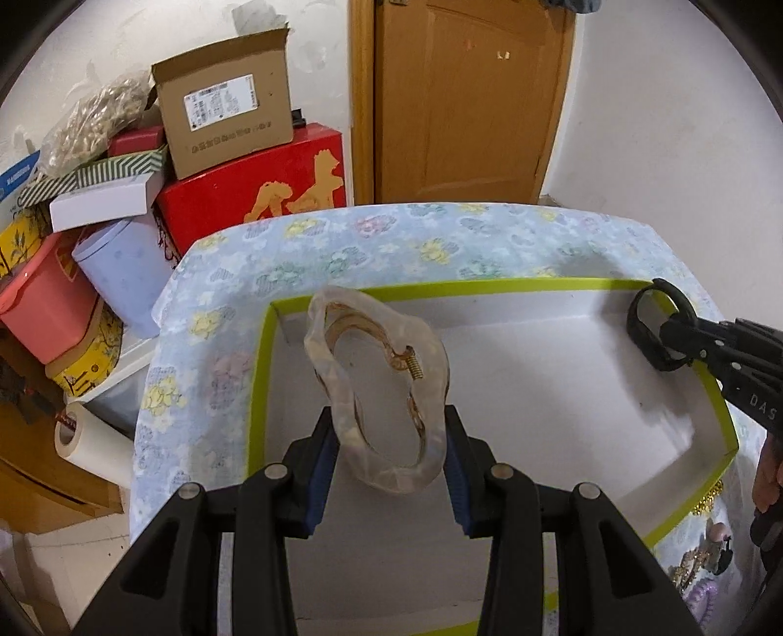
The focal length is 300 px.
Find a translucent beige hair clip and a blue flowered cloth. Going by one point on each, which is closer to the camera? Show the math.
Translucent beige hair clip: at (411, 345), depth ~ 11.0 cm
Blue flowered cloth: at (210, 310), depth ~ 18.1 cm
Compare the depths: 11.0 < 18.1
Answer: translucent beige hair clip
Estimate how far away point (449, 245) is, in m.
0.224
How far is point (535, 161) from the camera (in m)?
1.012
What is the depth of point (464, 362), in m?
0.156
